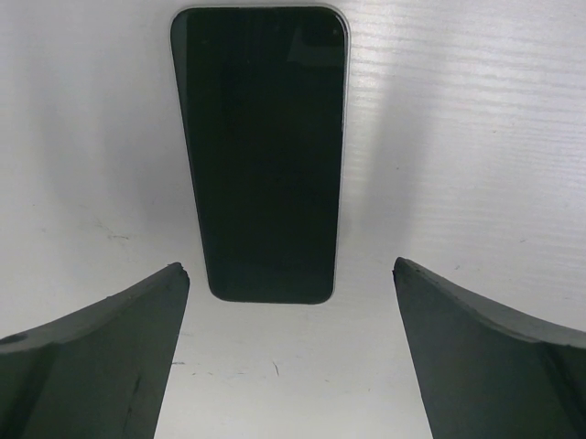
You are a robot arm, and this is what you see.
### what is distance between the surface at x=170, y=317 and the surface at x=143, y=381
In the real scene, the surface at x=170, y=317 and the surface at x=143, y=381 are separated by 27 mm, point to point.

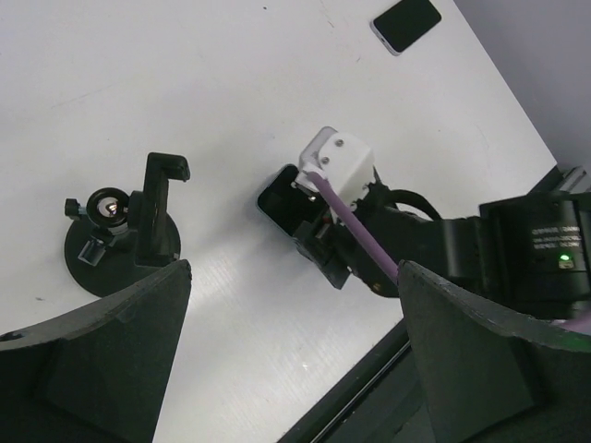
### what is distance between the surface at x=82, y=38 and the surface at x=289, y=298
In the real scene, the surface at x=82, y=38 and the surface at x=289, y=298 are separated by 389 mm, point to point.

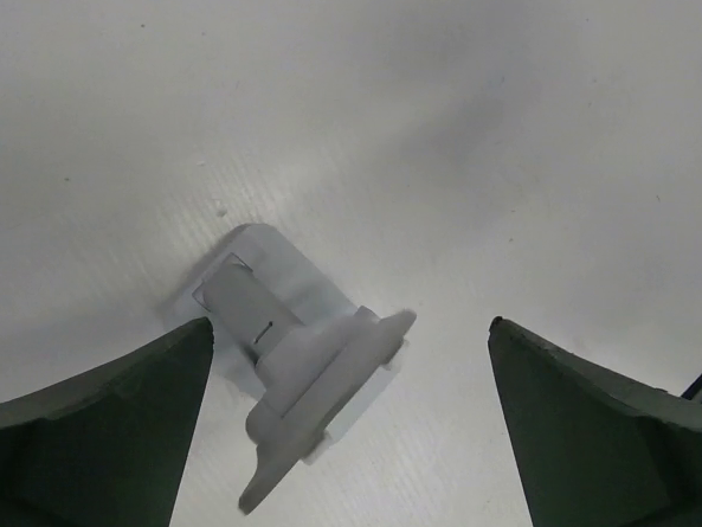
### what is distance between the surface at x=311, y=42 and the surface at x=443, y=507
In the real scene, the surface at x=311, y=42 and the surface at x=443, y=507 are separated by 273 mm, point to point.

